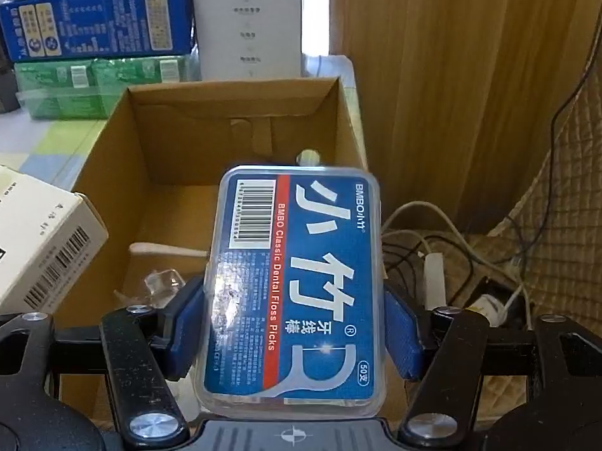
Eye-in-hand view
With x growing to the right, is centre_x minus the white carton at pixel (16, 244)'s x less than zero?
1) yes 2) no

2

If the hand sits mid-frame, which side of it, left or right, has more room to spare because of the brown box at pixel (151, 175)?
1) left 2) right

2

Should the camera swing right or left to bring the brown box at pixel (151, 175) toward the centre of the view?
1) right 2) left

2

